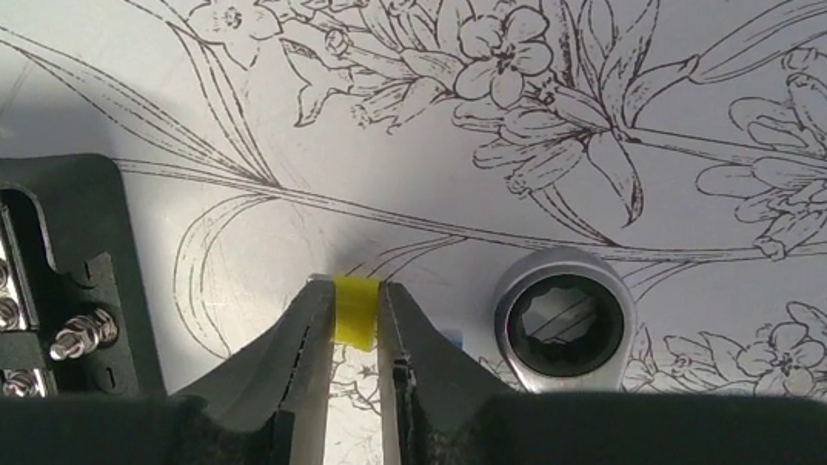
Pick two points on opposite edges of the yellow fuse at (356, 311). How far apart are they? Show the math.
Physical size ≈ 1.7 cm
Endpoints: (356, 277), (356, 347)
Apparent size = 347 - 277 = 70 px
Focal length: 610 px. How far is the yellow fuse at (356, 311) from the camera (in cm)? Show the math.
Depth = focal length · physical size / apparent size = 610 · 1.7 / 70 = 14.8 cm
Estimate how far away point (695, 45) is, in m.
0.127
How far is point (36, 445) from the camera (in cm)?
3.3
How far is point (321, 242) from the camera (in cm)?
15.1
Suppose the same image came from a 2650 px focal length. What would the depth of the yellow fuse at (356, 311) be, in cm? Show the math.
Depth = focal length · physical size / apparent size = 2650 · 1.7 / 70 = 64.4 cm
